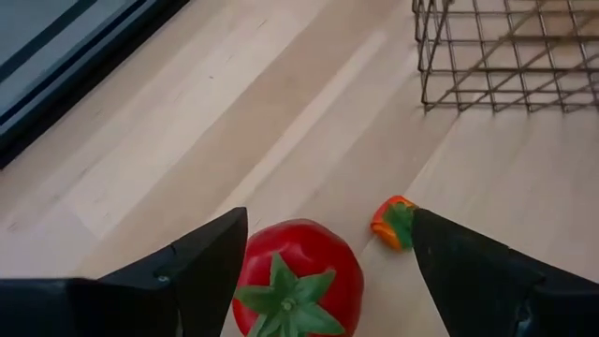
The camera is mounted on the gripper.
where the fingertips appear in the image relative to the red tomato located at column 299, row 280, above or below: Above.
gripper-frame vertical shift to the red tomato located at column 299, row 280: Down by 0.04 metres.
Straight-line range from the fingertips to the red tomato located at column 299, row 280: 0.04 metres.
